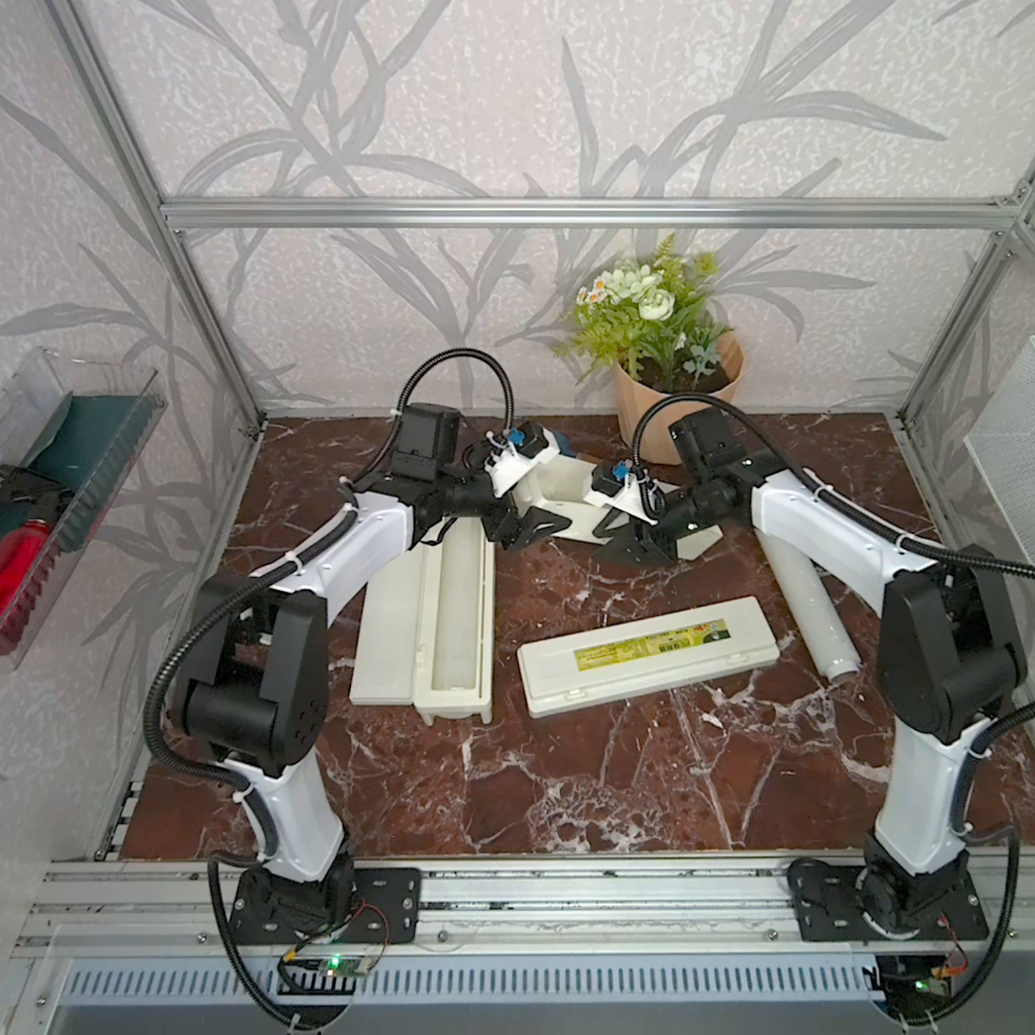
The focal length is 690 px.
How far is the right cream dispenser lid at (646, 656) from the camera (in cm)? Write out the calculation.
Real size ~ 34.4 cm
Endpoints: (521, 685), (770, 627)
Size in the image = sqrt((770 - 521)**2 + (685 - 627)**2) = 256 px
Distance = focal length * real size / size in the image = 690 * 34.4 / 256 = 92.7 cm
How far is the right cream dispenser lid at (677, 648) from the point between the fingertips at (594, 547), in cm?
18.2
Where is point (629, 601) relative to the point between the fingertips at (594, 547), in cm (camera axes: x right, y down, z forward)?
5.7, 9.0, 11.8
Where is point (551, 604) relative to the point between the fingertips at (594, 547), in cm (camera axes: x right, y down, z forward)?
-5.5, 9.5, 11.7
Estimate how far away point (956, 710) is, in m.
0.515
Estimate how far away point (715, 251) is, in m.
1.034
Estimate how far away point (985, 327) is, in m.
1.075
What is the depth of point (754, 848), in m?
0.791
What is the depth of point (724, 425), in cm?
76.9
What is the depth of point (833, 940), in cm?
73.0
